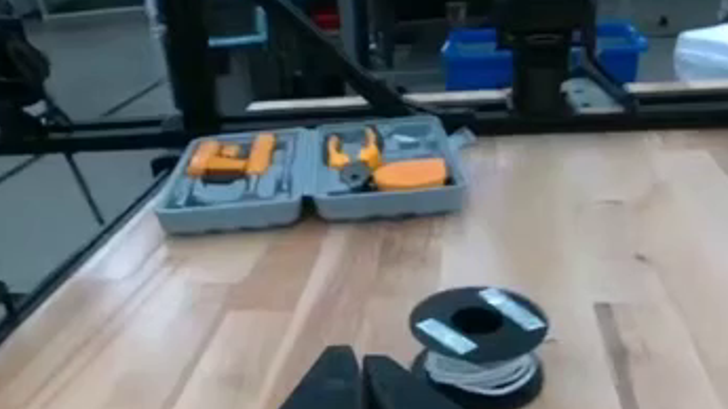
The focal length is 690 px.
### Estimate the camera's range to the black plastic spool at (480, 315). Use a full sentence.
From the lens, the black plastic spool at (480, 315) is about 35.3 cm away.

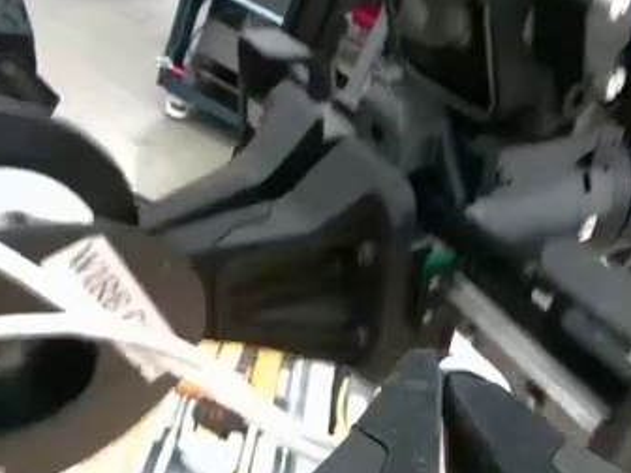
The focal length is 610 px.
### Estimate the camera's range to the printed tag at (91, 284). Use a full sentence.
From the lens, the printed tag at (91, 284) is about 11.0 cm away.

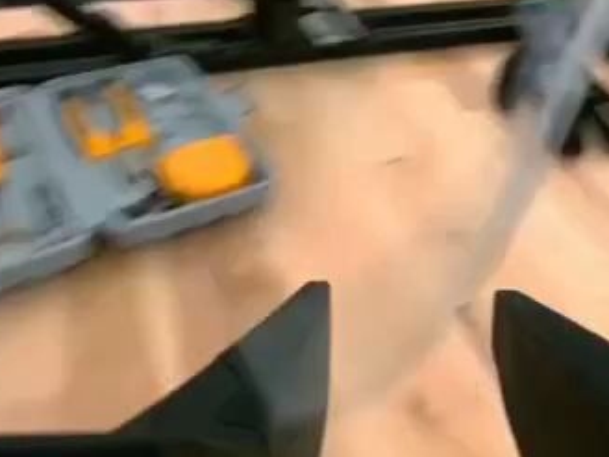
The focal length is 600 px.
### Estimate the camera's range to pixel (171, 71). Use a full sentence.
From the lens, pixel (171, 71) is about 53.3 cm away.

